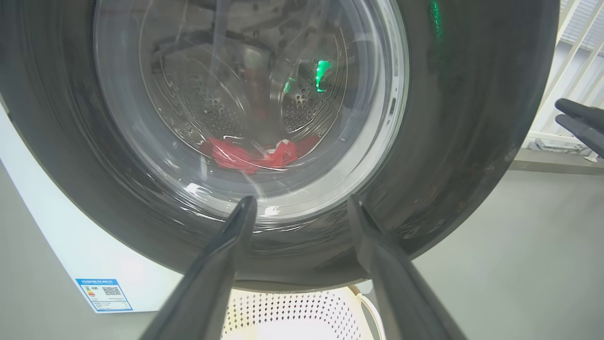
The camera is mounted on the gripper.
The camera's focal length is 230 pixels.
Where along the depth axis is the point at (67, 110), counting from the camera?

23.5 centimetres

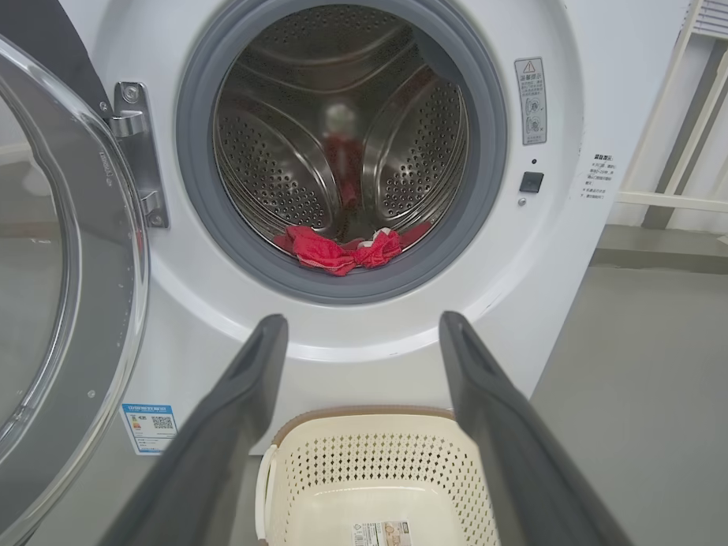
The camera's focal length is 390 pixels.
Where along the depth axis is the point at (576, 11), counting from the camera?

33.9 centimetres

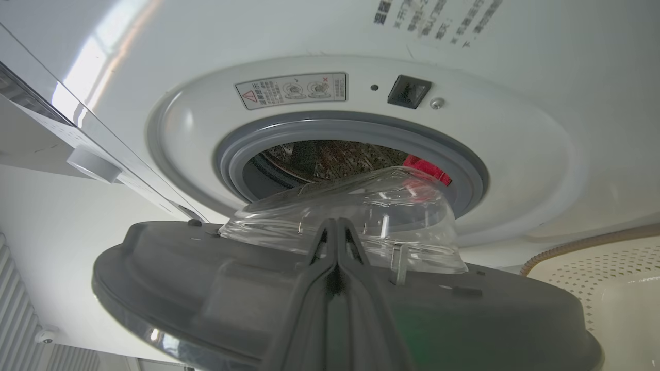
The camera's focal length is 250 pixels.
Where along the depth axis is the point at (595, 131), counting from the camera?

14.7 centimetres

